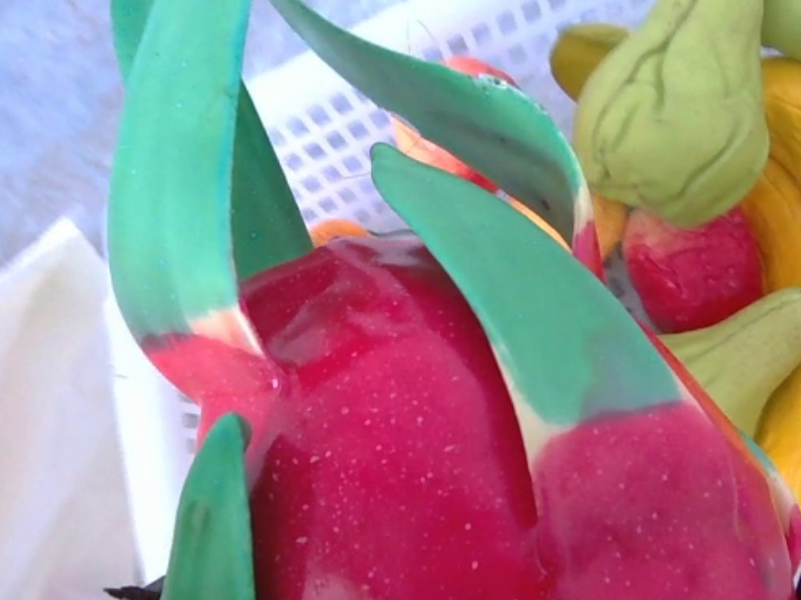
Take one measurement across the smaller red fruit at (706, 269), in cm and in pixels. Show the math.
Physical span ≈ 5.0 cm
Opposite edges: (629, 272), (761, 267)
Span in the image = √((761 − 629)² + (272 − 267)²) = 132 px
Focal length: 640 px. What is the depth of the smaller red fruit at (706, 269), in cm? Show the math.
Distance from the camera = focal length × physical span / span in the image = 640 × 5.0 / 132 = 24.2 cm
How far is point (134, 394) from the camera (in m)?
0.233
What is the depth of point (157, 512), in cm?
21.9
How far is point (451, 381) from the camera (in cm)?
7.2
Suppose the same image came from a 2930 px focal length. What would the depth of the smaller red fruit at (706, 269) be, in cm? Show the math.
Distance from the camera = focal length × physical span / span in the image = 2930 × 5.0 / 132 = 111.0 cm
